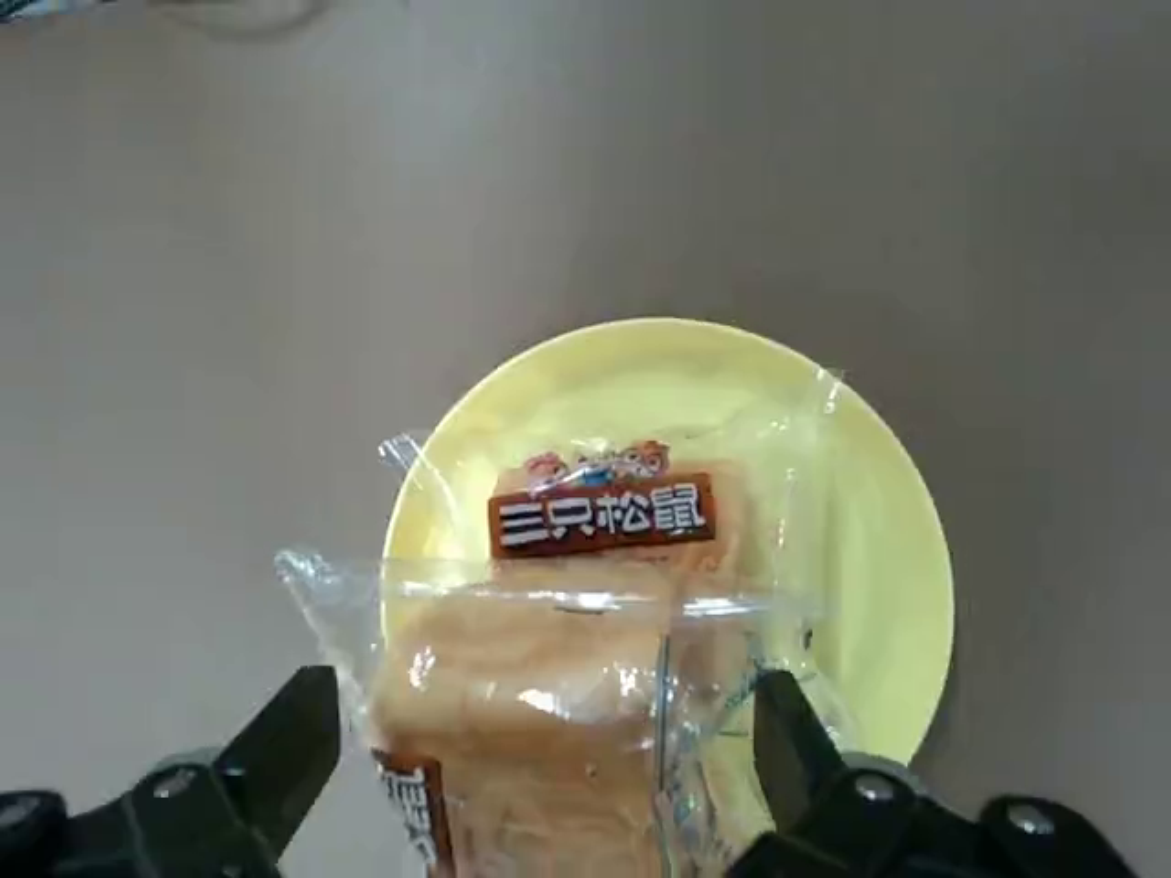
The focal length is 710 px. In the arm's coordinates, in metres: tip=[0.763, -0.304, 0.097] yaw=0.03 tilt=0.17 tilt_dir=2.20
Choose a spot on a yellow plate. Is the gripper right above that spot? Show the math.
Yellow plate: pixel (661, 370)
Going straight down, the gripper lands at: (551, 679)
Error right in the image ≈ 0.023 m
Error up in the image ≈ 0.077 m
Image right, in the arm's axes = (cos(yaw), sin(yaw)) = (cos(0.03), sin(0.03)) = (1.000, 0.030)
Image up, in the arm's axes = (-sin(yaw), cos(yaw)) = (-0.030, 1.000)
Move = error right × image right + error up × image up = 0.023 × (1.000, 0.030) + 0.077 × (-0.030, 1.000) = (0.021, 0.078) m
New position = tip + move = (0.763, -0.304) + (0.021, 0.078) = (0.784, -0.226) m
Distance to move = √(0.021² + 0.078²) = 0.081 m
Lined up (within 0.02 m)? 0.081 ≥ 0.02, so no
